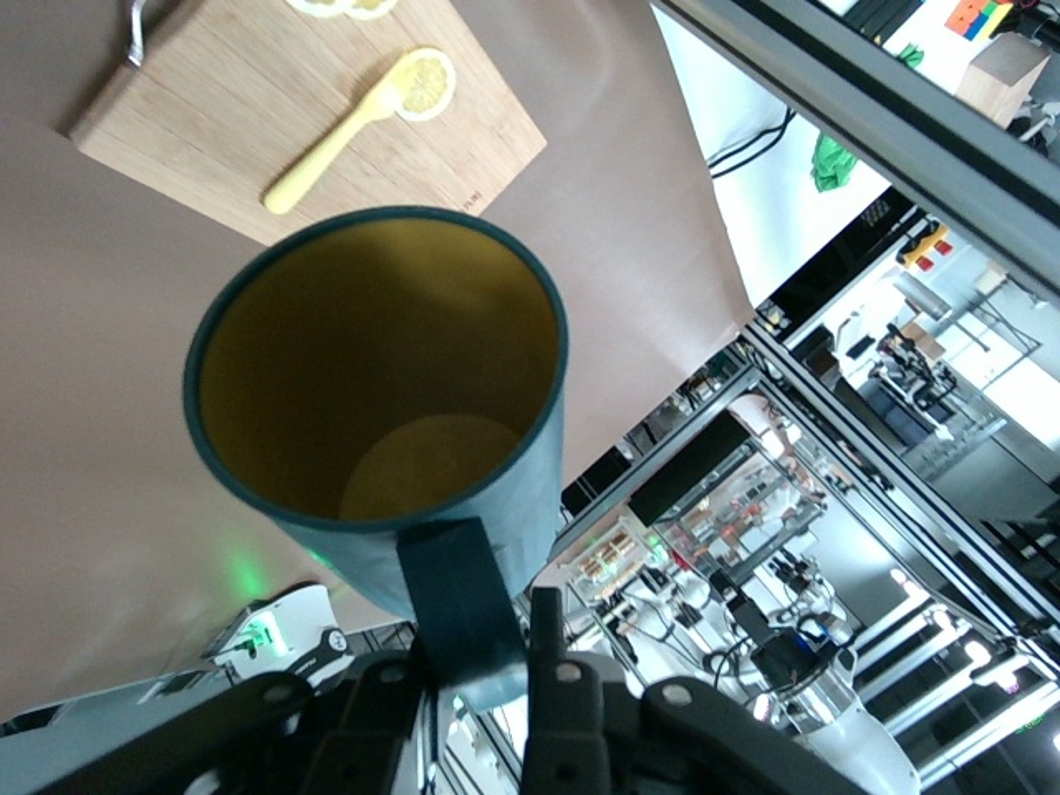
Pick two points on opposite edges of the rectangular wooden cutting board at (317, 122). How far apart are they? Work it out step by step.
Physical size ~ 36.8 cm
Edge pixels: (78, 122), (532, 122)
Apparent size = 532 - 78 = 454 px
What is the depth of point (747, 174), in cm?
100.2
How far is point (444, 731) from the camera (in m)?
0.133
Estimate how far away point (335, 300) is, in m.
0.166
